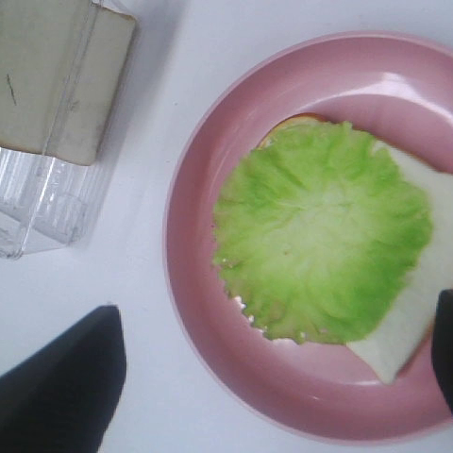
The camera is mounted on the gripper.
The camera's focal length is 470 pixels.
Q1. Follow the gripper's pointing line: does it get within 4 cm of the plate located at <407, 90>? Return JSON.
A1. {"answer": false}

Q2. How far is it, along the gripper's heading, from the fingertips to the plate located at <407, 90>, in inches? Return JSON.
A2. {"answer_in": 6.0}

